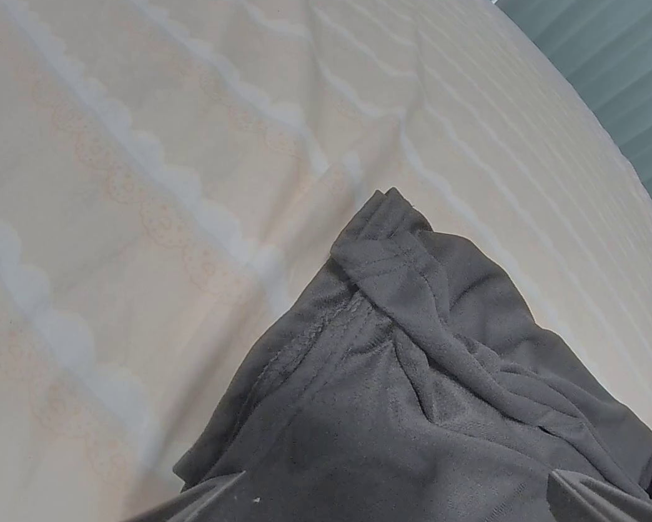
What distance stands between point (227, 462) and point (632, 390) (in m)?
0.420

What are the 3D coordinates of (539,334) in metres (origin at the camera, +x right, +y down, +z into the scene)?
(0.147, 0.047, 0.188)

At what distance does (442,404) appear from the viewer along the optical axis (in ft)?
0.457

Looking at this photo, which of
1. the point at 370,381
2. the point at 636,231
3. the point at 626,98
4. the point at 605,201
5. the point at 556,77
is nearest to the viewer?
the point at 370,381

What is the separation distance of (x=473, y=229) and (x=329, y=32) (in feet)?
0.718

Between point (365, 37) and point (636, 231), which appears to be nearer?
point (365, 37)

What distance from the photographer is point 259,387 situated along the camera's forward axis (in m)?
0.119

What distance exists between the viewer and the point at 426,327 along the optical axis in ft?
0.482

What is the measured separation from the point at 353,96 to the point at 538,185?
23.4 cm

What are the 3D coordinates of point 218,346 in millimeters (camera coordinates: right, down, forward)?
(-42, 32, 123)

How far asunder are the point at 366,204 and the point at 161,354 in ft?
0.413

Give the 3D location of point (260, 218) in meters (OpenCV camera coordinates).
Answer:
(-0.031, -0.020, 0.157)

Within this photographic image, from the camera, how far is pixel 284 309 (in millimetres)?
142

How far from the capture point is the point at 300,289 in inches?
5.86

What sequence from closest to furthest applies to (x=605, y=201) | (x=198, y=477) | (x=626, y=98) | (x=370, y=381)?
1. (x=198, y=477)
2. (x=370, y=381)
3. (x=605, y=201)
4. (x=626, y=98)

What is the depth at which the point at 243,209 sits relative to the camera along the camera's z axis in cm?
15.6

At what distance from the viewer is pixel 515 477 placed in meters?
0.128

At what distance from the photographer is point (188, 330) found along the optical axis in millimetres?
123

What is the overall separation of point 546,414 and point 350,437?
13.4cm

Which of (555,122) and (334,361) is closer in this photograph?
(334,361)

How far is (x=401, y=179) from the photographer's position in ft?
0.710

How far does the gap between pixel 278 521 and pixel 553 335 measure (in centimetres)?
21.5
